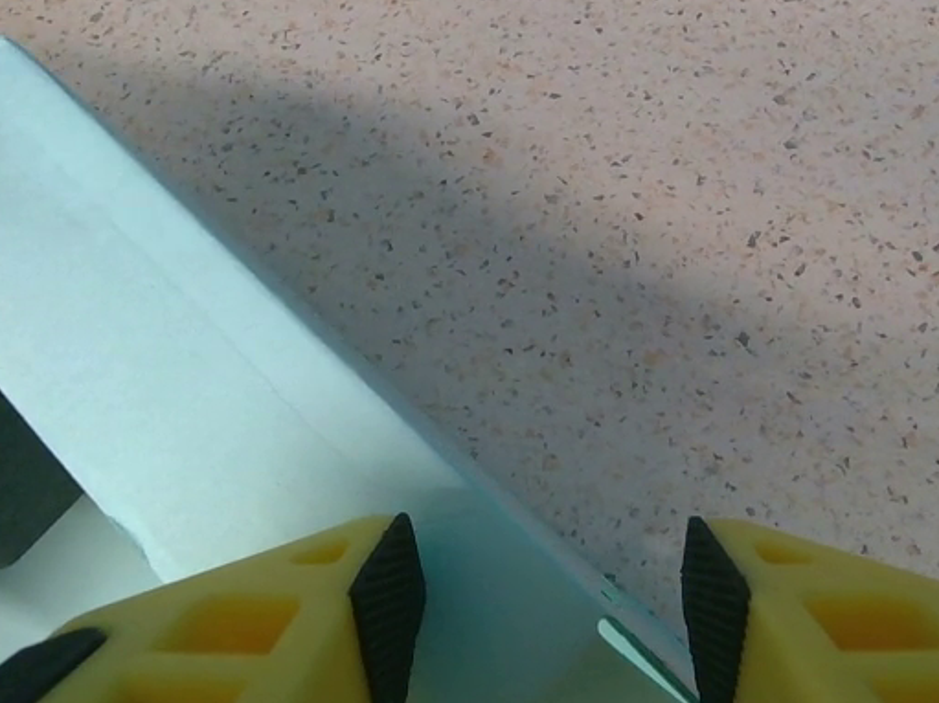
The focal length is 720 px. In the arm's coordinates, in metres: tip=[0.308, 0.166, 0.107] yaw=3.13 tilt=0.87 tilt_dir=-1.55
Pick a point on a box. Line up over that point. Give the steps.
Box: pixel (188, 373)
Spot straight below the gripper: (548, 555)
Offset right in the picture ~ -0.055 m
Offset up in the picture ~ 0.027 m
Picture right, in the arm's axes = (cos(yaw), sin(yaw)) = (cos(3.13), sin(3.13)) = (-1.000, 0.012)
Picture up, in the arm's axes = (-sin(yaw), cos(yaw)) = (-0.012, -1.000)
Move = offset right * picture right + offset up * picture up = -0.055 * (-1.000, 0.012) + 0.027 * (-0.012, -1.000) = (0.055, -0.028) m
Goal = tip + move = (0.308, 0.166) + (0.055, -0.028) = (0.363, 0.138) m
Distance to move = sqrt(0.055**2 + (-0.028)**2) = 0.062 m
Lined up before the move (within 0.02 m)? 0.062 >= 0.02, so no
